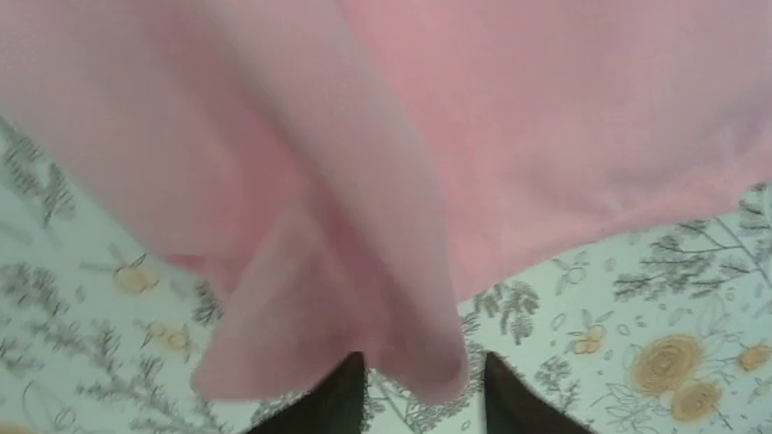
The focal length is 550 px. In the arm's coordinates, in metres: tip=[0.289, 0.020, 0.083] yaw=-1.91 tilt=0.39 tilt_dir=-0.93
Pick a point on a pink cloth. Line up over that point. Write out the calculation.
Pink cloth: at (290, 111)
Where the gripper would land: (389, 264)
Error right in the image ≈ -0.027 m
Error up in the image ≈ 0.052 m
Image right, in the arm's axes = (cos(yaw), sin(yaw)) = (cos(-1.91), sin(-1.91)) = (-0.333, -0.943)
Image up, in the arm's axes = (-sin(yaw), cos(yaw)) = (0.943, -0.333)
Move = error right × image right + error up × image up = -0.027 × (-0.333, -0.943) + 0.052 × (0.943, -0.333) = (0.058, 0.008) m
Target = tip + move = (0.289, 0.020) + (0.058, 0.008) = (0.347, 0.028) m
Distance to move = √(0.058² + 0.008²) = 0.059 m
Lined up before the move (within 0.02 m)? 0.059 ≥ 0.02, so no
